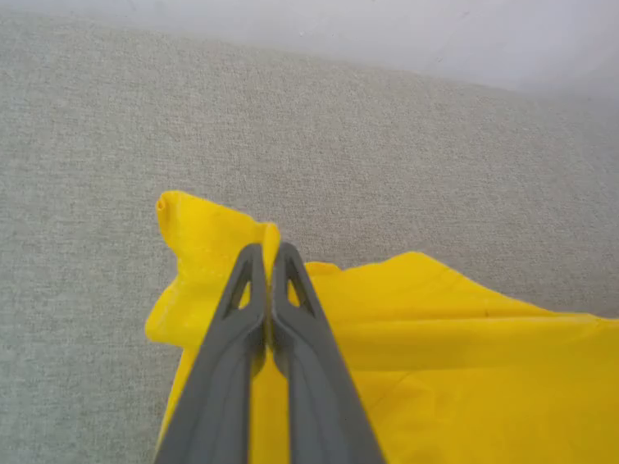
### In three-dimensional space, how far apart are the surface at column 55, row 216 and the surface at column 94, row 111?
2.8 inches

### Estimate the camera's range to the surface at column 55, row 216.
7.4 inches

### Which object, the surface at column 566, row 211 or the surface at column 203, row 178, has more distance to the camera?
The surface at column 566, row 211

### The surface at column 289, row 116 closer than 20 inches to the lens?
Yes

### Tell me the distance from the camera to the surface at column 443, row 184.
11.0 inches

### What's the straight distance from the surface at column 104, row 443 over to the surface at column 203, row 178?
5.2 inches

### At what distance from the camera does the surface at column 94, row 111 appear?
8.8 inches

